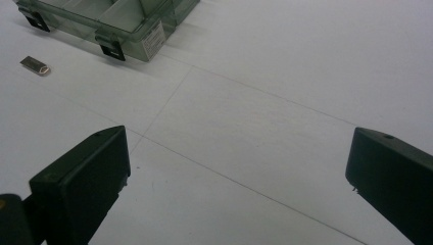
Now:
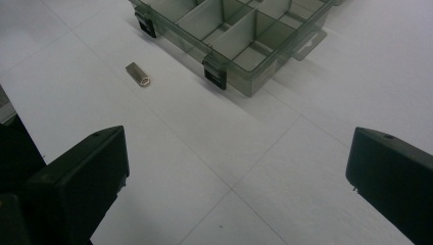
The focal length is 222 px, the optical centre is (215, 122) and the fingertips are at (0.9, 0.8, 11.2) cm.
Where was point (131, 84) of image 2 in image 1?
[29, 76]
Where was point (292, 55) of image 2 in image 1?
[174, 19]
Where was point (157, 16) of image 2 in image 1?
[42, 6]
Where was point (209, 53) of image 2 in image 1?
[99, 27]
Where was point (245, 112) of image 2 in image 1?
[146, 75]
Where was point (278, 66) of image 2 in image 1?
[167, 33]
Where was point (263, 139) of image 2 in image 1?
[165, 91]
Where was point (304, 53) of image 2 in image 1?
[181, 14]
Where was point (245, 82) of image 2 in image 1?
[135, 45]
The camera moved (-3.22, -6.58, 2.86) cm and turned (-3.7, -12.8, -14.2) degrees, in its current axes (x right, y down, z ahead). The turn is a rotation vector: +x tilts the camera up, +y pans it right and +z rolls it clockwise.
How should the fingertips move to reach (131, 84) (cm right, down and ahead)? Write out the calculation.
In image 1: (29, 76)
Lens distortion: small
Corrected for the turn = (29, 76) rotated by (3.7, 12.8, 14.2) degrees = (114, 34)
Disparity in y = 34 - 84 = -50 px
Pixels from centre = 34 - 122 = -88 px
Depth = (focal length * move down - pixels from centre * move ahead) / disparity = (222 * (-6.58) - (-88) * 2.86) / (-50) = (-1460.76 - (-251.68)) / (-50) = -1209.08 / (-50) = 24.2 cm
Right of the camera = (x - centre x) * depth / focal length = (131 - 215) * 24.2 / 222 = -9.2 cm
Down from the camera = (y - centre y) * depth / focal length = (84 - 122) * 24.2 / 222 = -4.1 cm
Offset = (right, down, depth) - fingertips = (-9.2, -4.1, 24.2) - (0.9, 0.8, 11.2) = (-10.1, -4.9, 13.0) cm
If I closed now, would that point be between the fingertips? no
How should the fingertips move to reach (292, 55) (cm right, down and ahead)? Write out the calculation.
In image 1: (174, 19)
Lens distortion: small
Corrected for the turn = (174, 19) rotated by (3.7, 12.8, 14.2) degrees = (252, 0)
Disparity in y = 0 - 55 = -55 px
Pixels from centre = 0 - 122 = -122 px
Depth = (focal length * move down - pixels from centre * move ahead) / disparity = (222 * (-6.58) - (-122) * 2.86) / (-55) = (-1460.76 - (-348.92)) / (-55) = -1111.84 / (-55) = 20.2 cm
Right of the camera = (x - centre x) * depth / focal length = (292 - 215) * 20.2 / 222 = 7.0 cm
Down from the camera = (y - centre y) * depth / focal length = (55 - 122) * 20.2 / 222 = -6.1 cm
Offset = (right, down, depth) - fingertips = (7.0, -6.1, 20.2) - (0.9, 0.8, 11.2) = (6.1, -6.9, 9.0) cm
If I closed now, would that point be between the fingertips? no
